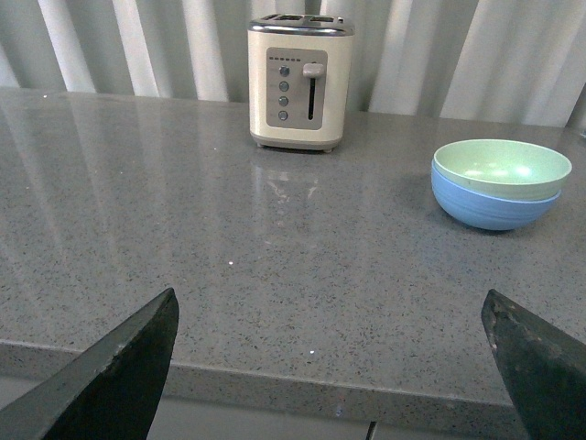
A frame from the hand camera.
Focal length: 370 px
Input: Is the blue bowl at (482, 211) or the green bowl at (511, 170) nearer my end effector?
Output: the blue bowl
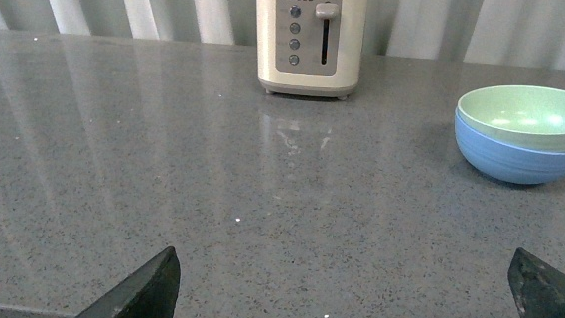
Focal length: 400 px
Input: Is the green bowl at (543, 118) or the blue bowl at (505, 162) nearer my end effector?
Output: the blue bowl
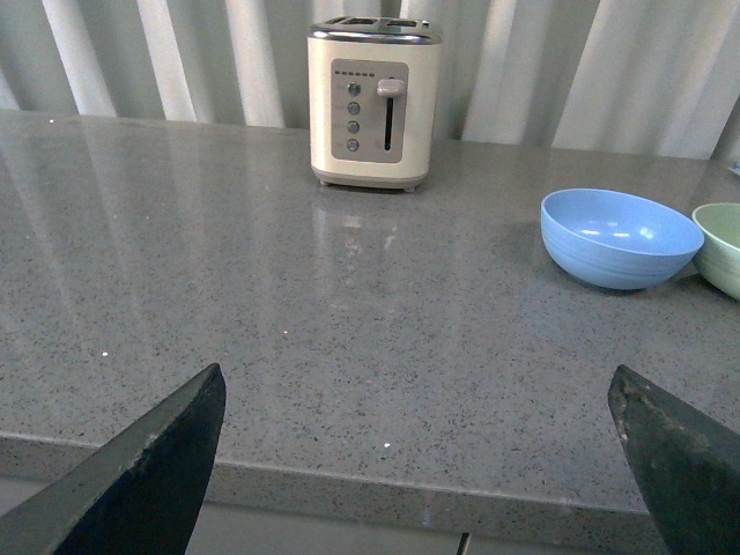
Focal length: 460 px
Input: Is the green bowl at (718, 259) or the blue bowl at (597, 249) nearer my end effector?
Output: the blue bowl
